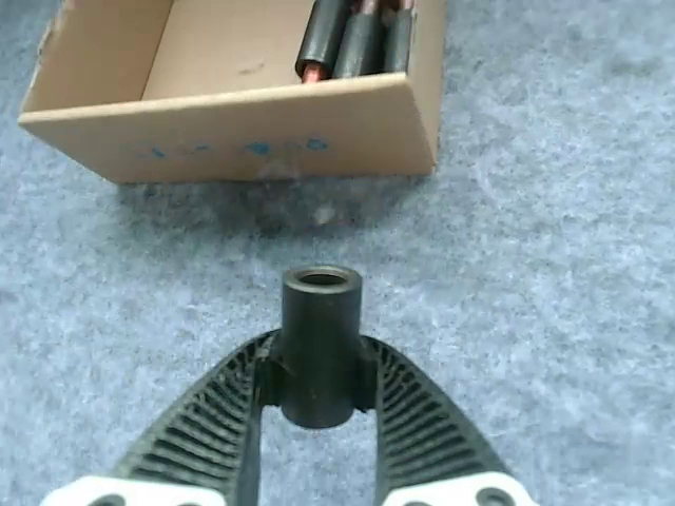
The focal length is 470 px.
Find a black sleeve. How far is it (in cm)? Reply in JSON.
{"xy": [320, 337], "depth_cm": 10.3}
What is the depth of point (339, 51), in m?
0.198
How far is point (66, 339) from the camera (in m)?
0.202
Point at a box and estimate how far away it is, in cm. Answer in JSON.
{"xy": [243, 133], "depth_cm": 16.3}
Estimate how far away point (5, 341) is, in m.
0.212
